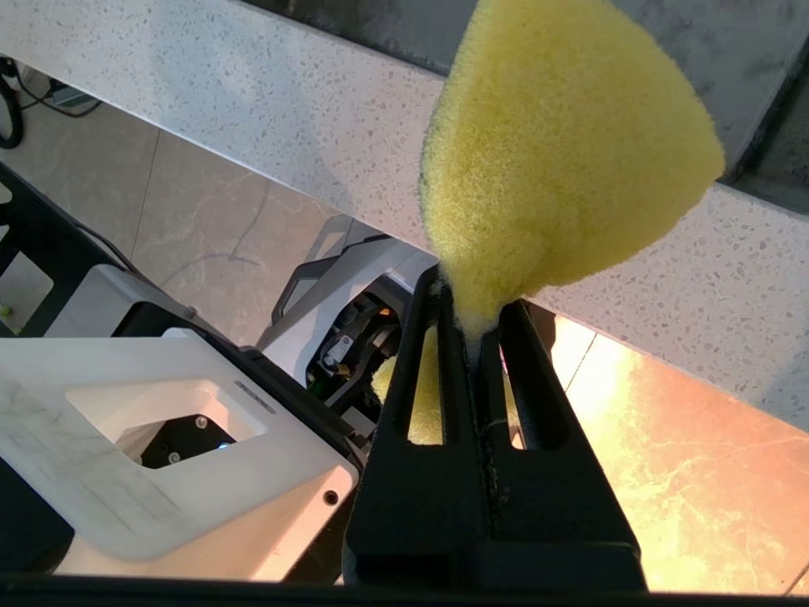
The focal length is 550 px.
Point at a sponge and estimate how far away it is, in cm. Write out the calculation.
Pixel: (572, 161)
Edges: (421, 199), (675, 65)
Size in the image = √((675 - 421)² + (199 - 65)²) = 287 px
Real size ≈ 5.1 cm
Depth = focal length · real size / size in the image = 550 · 5.1 / 287 = 9.8 cm
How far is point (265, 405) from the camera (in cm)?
41.8
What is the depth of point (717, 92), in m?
0.456
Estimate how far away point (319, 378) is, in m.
1.152
